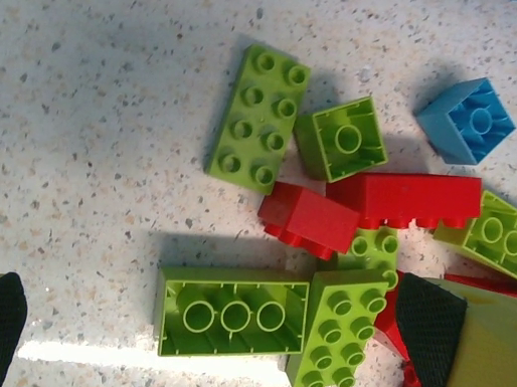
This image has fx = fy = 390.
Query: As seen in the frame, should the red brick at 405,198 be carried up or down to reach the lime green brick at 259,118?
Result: up
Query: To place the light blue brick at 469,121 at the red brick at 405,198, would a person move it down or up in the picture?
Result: down
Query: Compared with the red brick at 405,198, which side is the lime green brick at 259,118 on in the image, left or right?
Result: left
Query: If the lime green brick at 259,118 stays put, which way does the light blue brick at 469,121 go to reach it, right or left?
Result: left
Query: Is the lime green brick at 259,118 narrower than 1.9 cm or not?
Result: Nope.
